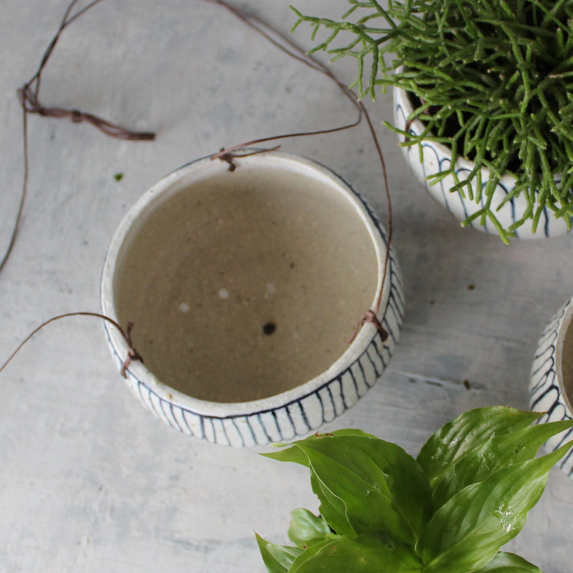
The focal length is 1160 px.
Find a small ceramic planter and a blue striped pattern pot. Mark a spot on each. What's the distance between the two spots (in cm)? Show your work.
Small ceramic planter: at (251, 297), depth ≈ 58.9 cm
Blue striped pattern pot: at (291, 402), depth ≈ 49.6 cm
Offset across the image ≈ 5.3 cm
Depth offset = 58.9 - 49.6 = 9.3 cm
Straight-line distance = sqrt(offset across the image^2 + depth offset^2) = sqrt(5.3^2 + 9.3^2) = 10.7 cm
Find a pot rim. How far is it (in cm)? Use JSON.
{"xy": [205, 172], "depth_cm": 54.2}
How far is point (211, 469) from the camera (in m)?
0.576
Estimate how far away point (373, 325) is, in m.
0.509
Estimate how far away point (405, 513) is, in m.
0.466
